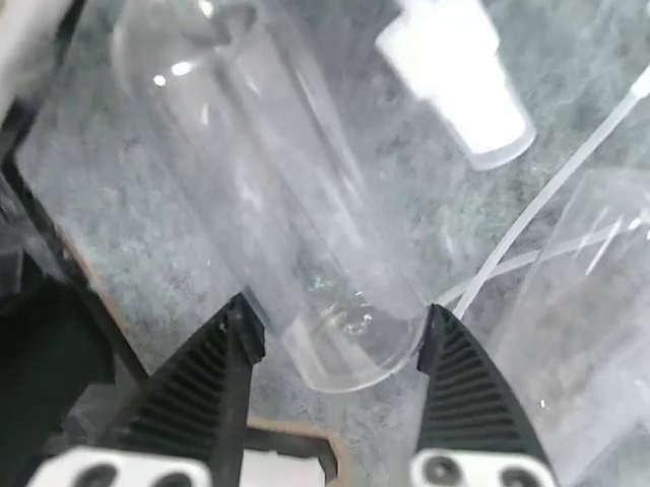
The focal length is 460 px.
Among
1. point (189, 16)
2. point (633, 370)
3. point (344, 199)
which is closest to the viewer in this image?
point (189, 16)

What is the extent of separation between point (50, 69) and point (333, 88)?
72 millimetres

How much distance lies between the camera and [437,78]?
0.361 feet

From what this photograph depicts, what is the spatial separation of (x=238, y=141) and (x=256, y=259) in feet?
0.12

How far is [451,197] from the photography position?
13.3cm

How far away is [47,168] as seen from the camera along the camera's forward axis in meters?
0.13

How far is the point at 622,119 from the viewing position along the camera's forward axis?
124mm

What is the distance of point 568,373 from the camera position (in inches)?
6.18

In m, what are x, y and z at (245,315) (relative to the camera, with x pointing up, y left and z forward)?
(-0.019, 0.024, 0.121)

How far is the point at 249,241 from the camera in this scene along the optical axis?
0.14 meters

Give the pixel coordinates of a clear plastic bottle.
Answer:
[245,172]

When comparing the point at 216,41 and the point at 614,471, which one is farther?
the point at 614,471

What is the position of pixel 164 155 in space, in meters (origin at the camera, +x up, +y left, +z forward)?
(0.024, 0.047, 0.126)

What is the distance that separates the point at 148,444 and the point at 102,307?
0.08m

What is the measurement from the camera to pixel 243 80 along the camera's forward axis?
0.12 metres

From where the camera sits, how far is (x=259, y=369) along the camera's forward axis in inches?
6.18

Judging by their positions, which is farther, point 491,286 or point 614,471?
point 614,471

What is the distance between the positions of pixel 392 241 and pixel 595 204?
0.06 metres
